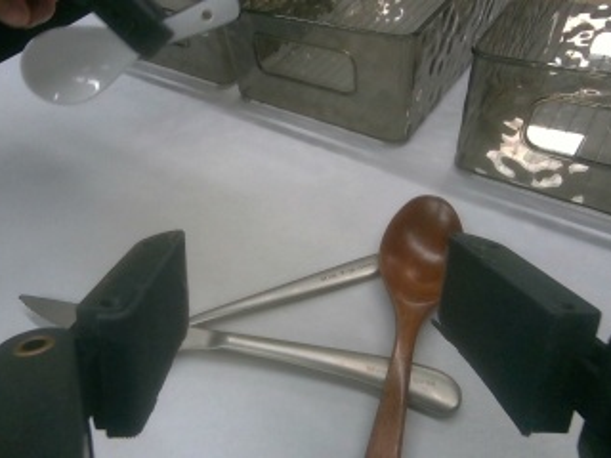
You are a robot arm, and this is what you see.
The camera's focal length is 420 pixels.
Query: how far away is the wooden spoon @ x=413, y=277 from pixel x=125, y=86
Roughly is fine. Write numbers in words.
Result: thirty-three centimetres
Query: Is the steel fork @ x=283, y=291 less than 30 centimetres away from where the picture was taken? True or false?
Result: true
Query: How far is the steel fork @ x=283, y=291 located from the steel knife @ x=321, y=361? Roughly is fine. Write numbers in words.
Result: four centimetres
Query: Work out how much farther pixel x=273, y=84 lies from the camera than the wooden spoon @ x=413, y=277 does. Roughly is fine. Write numbers in words.
Result: eleven centimetres
Query: How far is the steel knife @ x=321, y=361 from where the picture was taken? Roughly is fine. Write numbers in words.
Result: nineteen centimetres
Query: Is the distance from the camera to pixel x=125, y=86 smaller than the distance from the camera to pixel x=16, y=315? True or false?
Result: false
Query: Could you work out the distance between pixel x=121, y=216 and pixel x=273, y=84? Roughly is fine. Write numbers in words.
Result: fifteen centimetres
